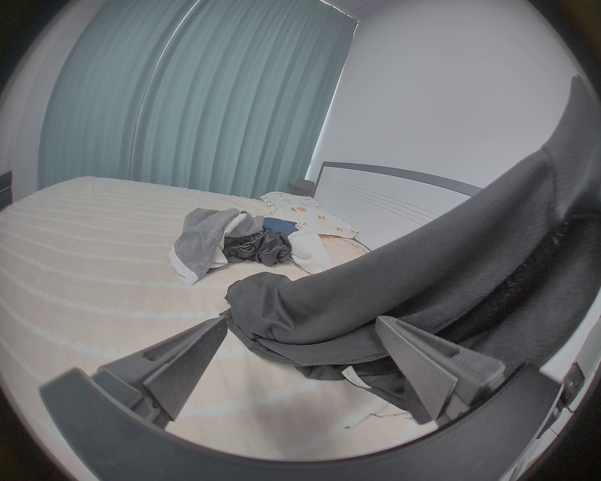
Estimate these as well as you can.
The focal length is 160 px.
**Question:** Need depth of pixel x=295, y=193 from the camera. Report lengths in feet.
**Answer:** 5.1 ft

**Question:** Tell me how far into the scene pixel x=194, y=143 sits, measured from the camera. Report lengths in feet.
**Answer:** 3.7 ft

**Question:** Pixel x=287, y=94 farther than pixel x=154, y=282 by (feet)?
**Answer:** 3.2 ft

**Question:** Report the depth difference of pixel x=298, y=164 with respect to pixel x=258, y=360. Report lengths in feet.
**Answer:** 4.6 ft

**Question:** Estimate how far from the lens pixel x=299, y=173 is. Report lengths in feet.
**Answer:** 5.4 ft

